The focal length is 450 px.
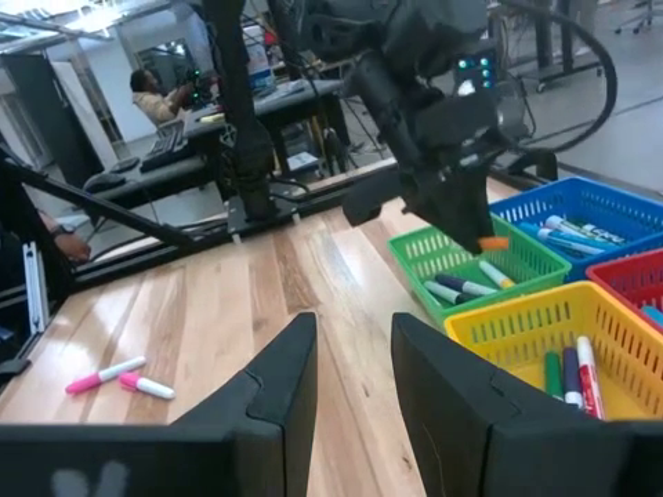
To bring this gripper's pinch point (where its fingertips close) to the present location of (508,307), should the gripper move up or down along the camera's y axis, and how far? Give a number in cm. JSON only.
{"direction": "down", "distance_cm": 2.4}

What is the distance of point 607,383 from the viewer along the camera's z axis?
1.052 ft

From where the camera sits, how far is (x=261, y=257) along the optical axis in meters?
0.670

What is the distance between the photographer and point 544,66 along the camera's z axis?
414.7 cm

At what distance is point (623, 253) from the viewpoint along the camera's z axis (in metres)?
0.362

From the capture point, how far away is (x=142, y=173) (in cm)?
119.9

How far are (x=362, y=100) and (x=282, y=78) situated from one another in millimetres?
1182

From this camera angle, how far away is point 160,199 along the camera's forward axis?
1.152 m

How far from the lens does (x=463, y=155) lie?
0.378 metres

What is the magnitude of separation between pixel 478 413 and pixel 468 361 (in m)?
0.017

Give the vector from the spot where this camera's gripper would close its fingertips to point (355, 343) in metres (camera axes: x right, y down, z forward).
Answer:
(0.017, 0.072, 0.325)

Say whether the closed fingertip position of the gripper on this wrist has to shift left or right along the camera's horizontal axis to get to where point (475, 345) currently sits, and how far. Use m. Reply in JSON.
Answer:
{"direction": "right", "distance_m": 0.103}

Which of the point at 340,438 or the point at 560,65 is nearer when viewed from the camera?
the point at 340,438

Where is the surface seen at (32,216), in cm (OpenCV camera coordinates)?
(-47.1, -5.1, 67.8)

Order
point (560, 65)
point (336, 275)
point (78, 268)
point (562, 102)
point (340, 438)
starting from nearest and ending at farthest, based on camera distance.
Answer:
1. point (340, 438)
2. point (336, 275)
3. point (78, 268)
4. point (562, 102)
5. point (560, 65)

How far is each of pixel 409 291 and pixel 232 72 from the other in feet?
1.284

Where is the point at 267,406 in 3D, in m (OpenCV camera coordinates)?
(-0.009, 0.022, 0.062)

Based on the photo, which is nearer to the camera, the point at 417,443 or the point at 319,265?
the point at 417,443

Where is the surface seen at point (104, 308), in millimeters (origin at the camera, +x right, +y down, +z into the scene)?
(-343, 91, 655)

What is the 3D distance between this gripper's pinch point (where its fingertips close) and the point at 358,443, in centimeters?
25.5

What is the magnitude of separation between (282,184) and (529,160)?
413 mm

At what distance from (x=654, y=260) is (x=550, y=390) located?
13.1 cm

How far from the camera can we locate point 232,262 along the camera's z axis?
68.2cm

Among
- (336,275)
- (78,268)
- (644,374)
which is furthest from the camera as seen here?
(78,268)

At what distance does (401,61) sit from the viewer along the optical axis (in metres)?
0.364

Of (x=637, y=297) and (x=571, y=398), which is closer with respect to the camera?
(x=571, y=398)

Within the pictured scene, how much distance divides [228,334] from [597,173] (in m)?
2.635
